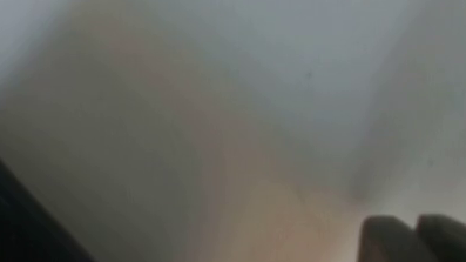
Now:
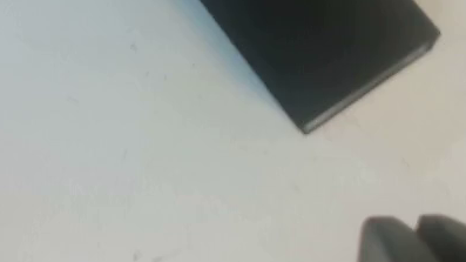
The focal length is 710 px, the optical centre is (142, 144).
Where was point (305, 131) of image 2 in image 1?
out of view
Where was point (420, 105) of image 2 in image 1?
out of view
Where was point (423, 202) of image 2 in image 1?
out of view
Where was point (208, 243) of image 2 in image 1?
out of view
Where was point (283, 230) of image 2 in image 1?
out of view
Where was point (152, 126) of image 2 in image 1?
out of view
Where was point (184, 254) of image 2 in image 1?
out of view
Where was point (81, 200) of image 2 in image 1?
out of view
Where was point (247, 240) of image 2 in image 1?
out of view
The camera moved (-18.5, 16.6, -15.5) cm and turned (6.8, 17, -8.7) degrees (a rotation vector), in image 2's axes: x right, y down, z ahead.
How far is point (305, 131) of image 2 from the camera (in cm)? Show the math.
Same point in image 1: out of view, so can't triangulate
Estimated depth ≈ 31.6 cm
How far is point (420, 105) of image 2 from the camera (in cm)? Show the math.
Same point in image 1: out of view, so can't triangulate
Estimated depth ≈ 32.0 cm
